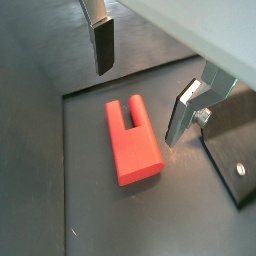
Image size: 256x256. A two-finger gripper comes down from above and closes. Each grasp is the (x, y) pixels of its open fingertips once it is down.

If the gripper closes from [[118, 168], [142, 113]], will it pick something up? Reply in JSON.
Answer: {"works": false, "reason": "too_narrow"}

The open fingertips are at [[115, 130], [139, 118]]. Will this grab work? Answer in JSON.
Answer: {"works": false, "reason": "too_narrow"}

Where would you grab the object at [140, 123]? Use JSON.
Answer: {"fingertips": [[104, 147], [157, 130]]}

